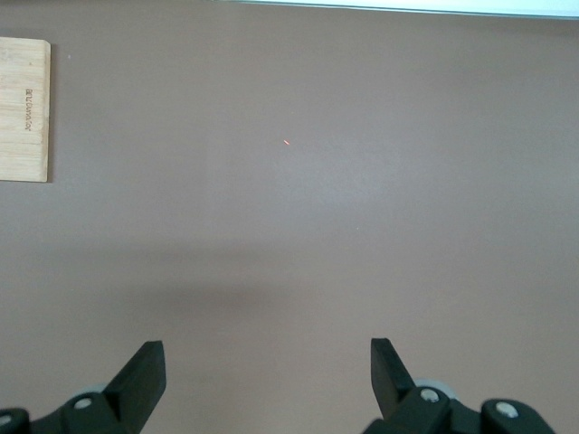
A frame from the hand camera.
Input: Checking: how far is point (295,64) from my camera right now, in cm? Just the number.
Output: 60.7
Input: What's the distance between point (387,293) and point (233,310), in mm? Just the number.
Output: 276
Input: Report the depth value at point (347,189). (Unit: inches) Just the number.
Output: 24.3
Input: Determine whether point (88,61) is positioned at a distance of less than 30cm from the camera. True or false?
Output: false
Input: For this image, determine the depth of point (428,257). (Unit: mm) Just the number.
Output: 624
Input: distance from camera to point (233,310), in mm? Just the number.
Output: 623
